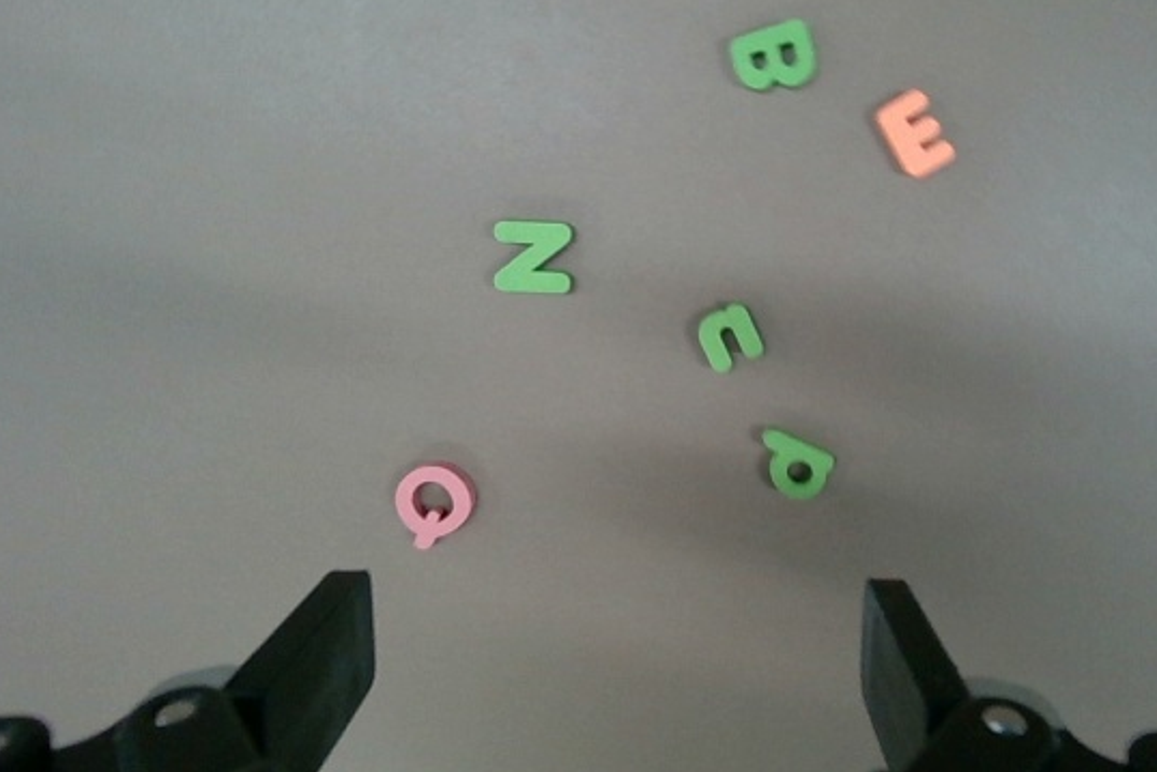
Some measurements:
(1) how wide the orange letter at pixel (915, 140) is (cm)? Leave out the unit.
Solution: 2.1
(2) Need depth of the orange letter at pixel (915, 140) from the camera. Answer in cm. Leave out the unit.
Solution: 34.0
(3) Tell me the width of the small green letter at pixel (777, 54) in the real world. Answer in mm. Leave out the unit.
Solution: 33
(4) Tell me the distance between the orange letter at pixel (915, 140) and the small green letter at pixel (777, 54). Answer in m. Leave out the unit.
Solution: 0.066
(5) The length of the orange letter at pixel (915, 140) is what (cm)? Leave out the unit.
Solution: 3.3
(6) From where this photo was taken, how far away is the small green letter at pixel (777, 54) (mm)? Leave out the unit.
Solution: 334
